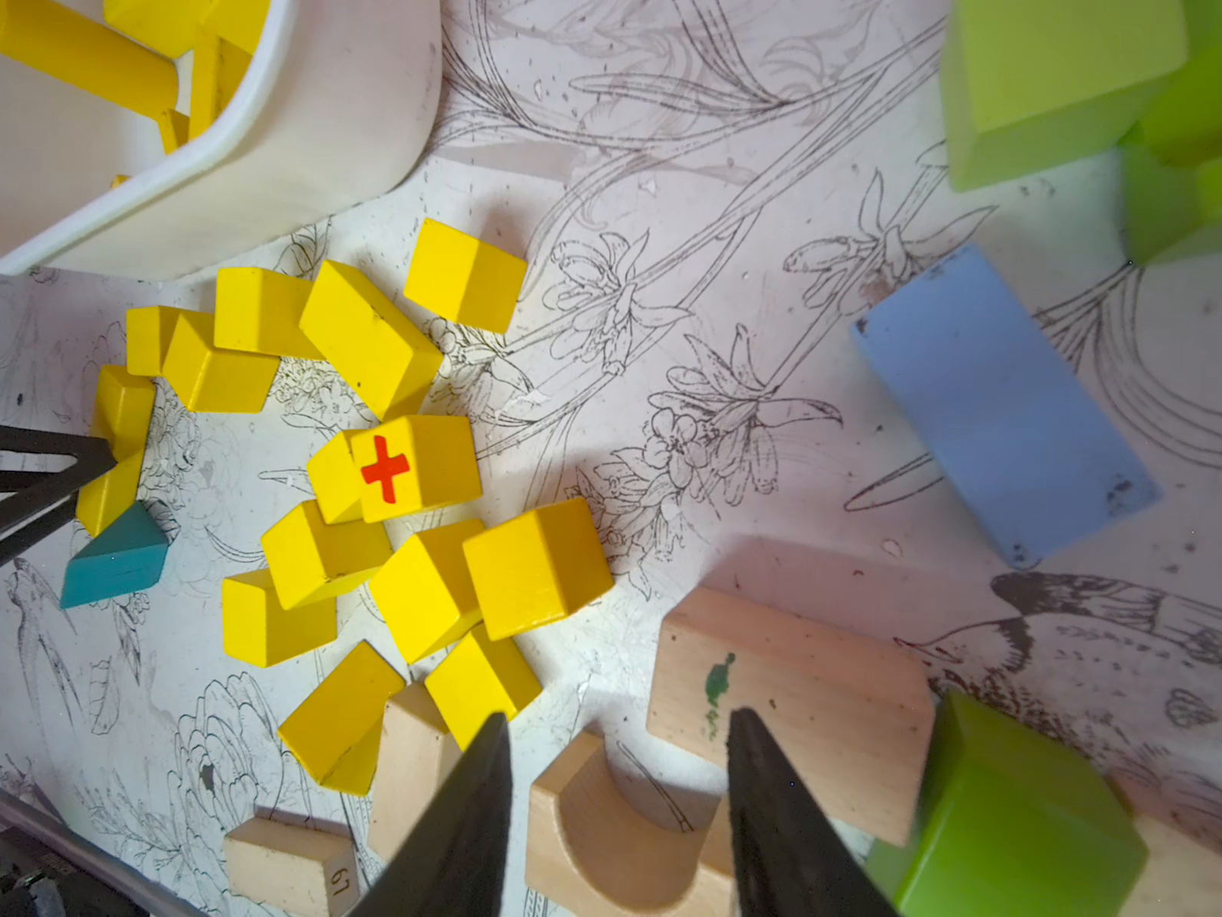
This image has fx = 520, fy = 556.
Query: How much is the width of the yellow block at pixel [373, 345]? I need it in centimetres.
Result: The real width of the yellow block at pixel [373, 345] is roughly 3.3 centimetres.
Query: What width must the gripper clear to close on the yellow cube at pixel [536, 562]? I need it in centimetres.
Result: The physical width of the yellow cube at pixel [536, 562] comes out to 3.9 centimetres.
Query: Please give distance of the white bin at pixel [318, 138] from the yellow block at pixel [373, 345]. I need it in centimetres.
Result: The straight-line distance between the white bin at pixel [318, 138] and the yellow block at pixel [373, 345] is 6.2 centimetres.
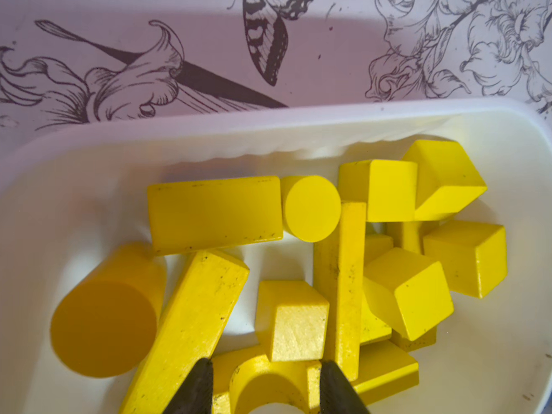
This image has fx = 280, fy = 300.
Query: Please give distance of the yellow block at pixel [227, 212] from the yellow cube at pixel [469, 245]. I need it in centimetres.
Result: The straight-line distance between the yellow block at pixel [227, 212] and the yellow cube at pixel [469, 245] is 12.6 centimetres.
